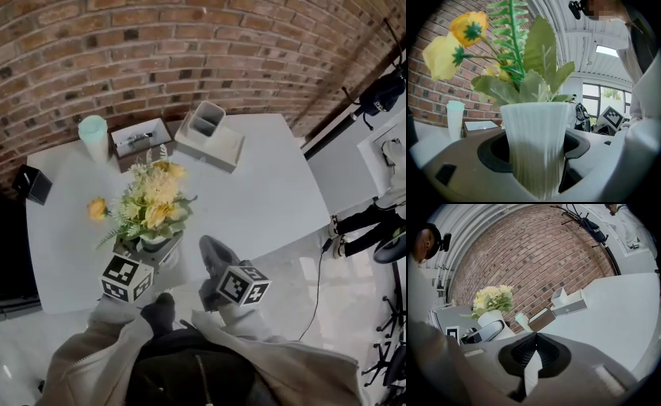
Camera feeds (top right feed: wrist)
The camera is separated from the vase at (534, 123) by six centimetres.
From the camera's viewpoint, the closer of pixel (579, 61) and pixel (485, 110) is pixel (485, 110).
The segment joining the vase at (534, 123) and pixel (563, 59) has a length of two hundred twenty-three centimetres.
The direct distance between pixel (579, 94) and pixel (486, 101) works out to two hundred ninety-one centimetres.
